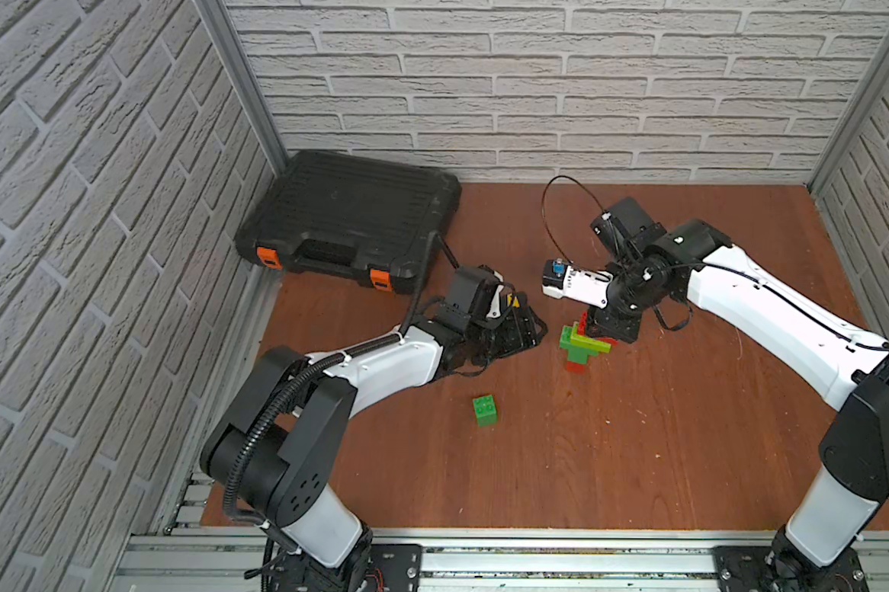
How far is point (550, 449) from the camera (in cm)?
87.1
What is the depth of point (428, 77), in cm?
106.5
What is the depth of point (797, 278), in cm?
108.7
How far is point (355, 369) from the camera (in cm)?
52.6
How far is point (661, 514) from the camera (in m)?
0.81
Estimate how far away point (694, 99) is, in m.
1.11
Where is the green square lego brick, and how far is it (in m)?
(485, 407), 0.874 m
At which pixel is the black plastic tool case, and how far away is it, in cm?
(376, 223), 107.5 cm
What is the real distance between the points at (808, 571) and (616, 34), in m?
0.86
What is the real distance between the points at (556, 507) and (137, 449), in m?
0.61
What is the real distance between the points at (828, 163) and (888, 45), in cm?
27.5
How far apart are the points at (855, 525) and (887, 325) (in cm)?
59.7
